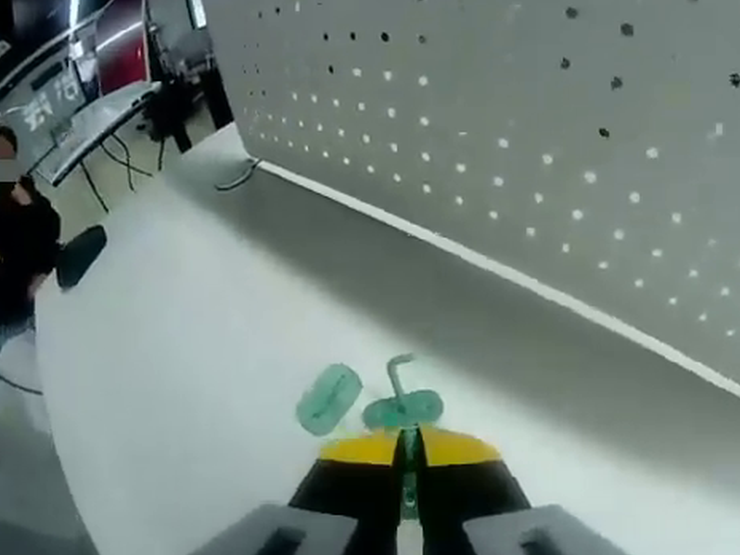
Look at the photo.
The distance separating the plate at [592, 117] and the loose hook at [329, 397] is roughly 0.205 m.
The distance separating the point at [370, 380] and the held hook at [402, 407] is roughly 0.028 m.
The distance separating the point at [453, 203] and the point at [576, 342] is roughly 0.126 m.
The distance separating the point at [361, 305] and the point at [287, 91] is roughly 0.190 m.
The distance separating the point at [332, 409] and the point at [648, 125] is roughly 0.221 m.
